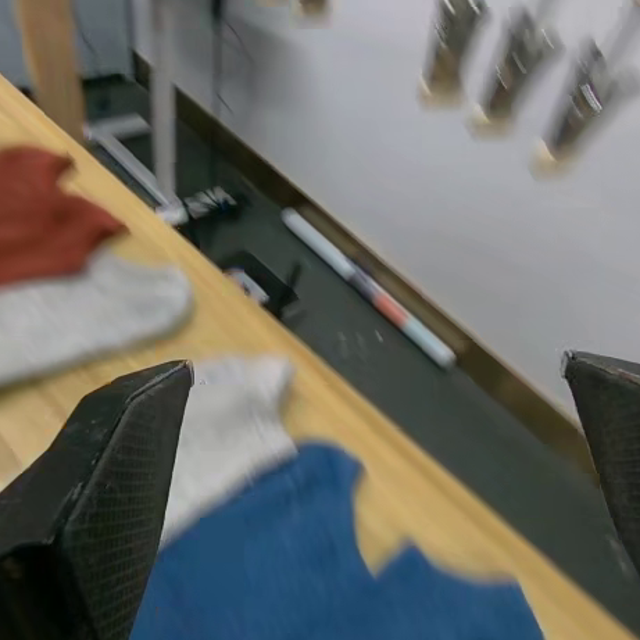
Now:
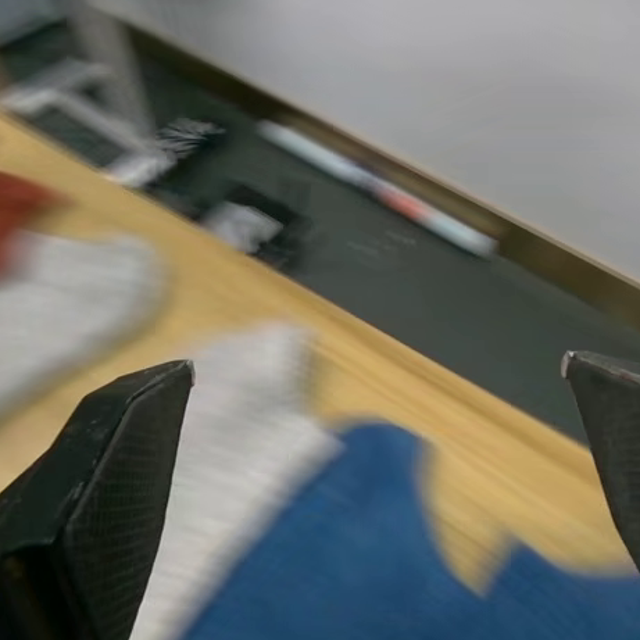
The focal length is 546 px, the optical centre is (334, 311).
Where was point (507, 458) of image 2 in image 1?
[417, 491]
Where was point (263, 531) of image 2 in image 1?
[230, 498]
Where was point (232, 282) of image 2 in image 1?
[243, 321]
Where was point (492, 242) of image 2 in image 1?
[451, 353]
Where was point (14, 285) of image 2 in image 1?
[78, 283]
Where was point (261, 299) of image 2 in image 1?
[262, 338]
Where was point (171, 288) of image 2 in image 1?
[196, 314]
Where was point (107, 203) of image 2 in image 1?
[159, 240]
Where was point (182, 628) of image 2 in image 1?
hidden
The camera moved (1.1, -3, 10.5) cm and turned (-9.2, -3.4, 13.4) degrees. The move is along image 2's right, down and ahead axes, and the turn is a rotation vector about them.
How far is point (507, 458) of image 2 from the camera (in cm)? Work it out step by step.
In image 1: (417, 491)
Lens distortion: small
Without the rotation = (417, 491) rotated by (9.2, 3.4, -13.4) degrees = (475, 373)
Disparity in y = 373 - 458 = -85 px
Pixels from centre = 373 - 311 = 62 px
Depth = (focal length * move down - pixels from centre * move ahead) / disparity = (546 * (-3) - 62 * 10.5) / (-85) = (-1638 - 651) / (-85) = -2289 / (-85) = 26.9 cm
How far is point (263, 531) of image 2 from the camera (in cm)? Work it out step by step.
In image 1: (230, 498)
Lens distortion: small
Without the rotation = (230, 498) rotated by (9.2, 3.4, -13.4) degrees = (301, 418)
Disparity in y = 418 - 531 = -113 px
Pixels from centre = 418 - 311 = 107 px
Depth = (focal length * move down - pixels from centre * move ahead) / disparity = (546 * (-3) - 107 * 10.5) / (-113) = (-1638 - 1123.5) / (-113) = -2761.5 / (-113) = 24.4 cm
